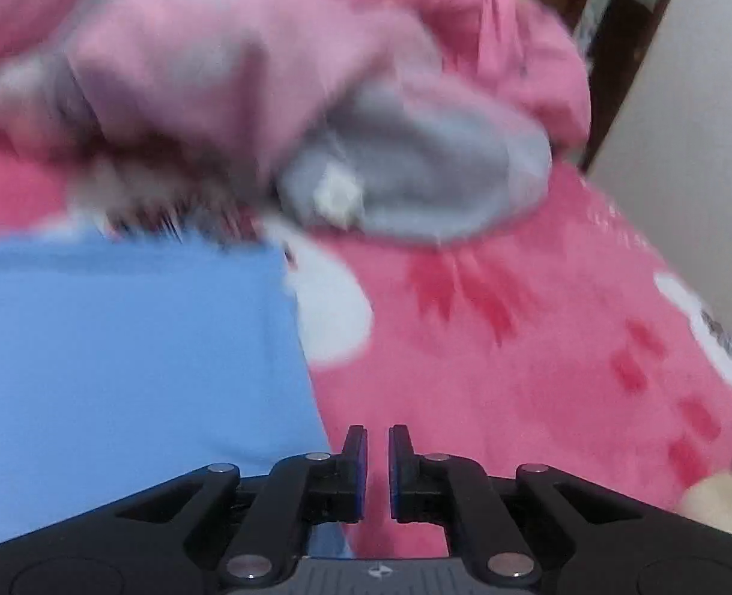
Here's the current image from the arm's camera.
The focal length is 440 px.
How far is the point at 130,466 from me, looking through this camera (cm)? Around 14.4cm.
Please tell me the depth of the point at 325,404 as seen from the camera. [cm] Around 19.5cm.
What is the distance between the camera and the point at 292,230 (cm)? Around 29.9cm.
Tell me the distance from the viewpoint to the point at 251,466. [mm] Around 156mm.
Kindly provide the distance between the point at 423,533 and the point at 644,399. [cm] Around 17.9cm.
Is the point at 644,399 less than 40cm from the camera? Yes.
